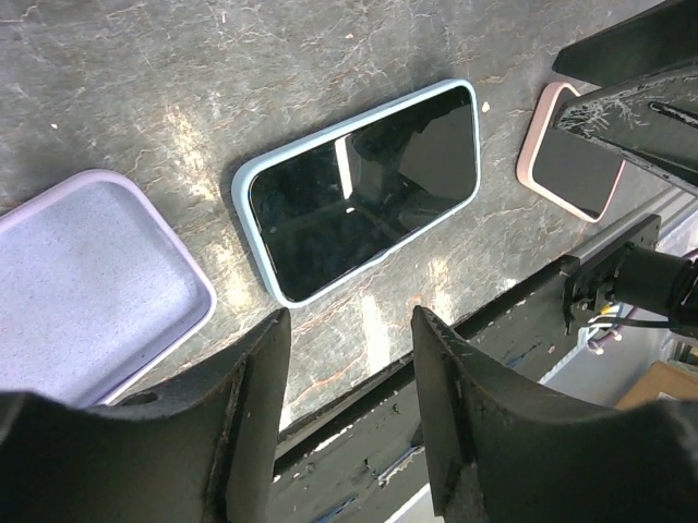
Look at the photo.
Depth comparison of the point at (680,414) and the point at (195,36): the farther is the point at (195,36).
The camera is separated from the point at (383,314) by 269 millimetres.
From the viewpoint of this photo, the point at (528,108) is 299 millimetres away.
